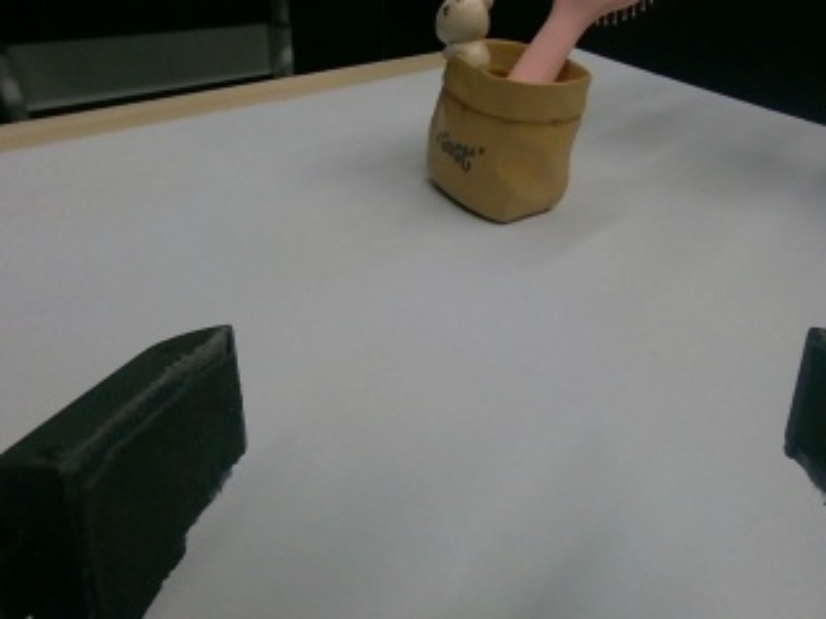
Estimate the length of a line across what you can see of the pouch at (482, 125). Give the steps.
Real span ≈ 7.7 cm
Edge pixels: (434, 115), (573, 146)
Apparent span = sqrt((573 - 434)^2 + (146 - 115)^2) = 142 px
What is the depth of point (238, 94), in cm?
47.5
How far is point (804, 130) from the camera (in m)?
0.523
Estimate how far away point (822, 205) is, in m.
0.393
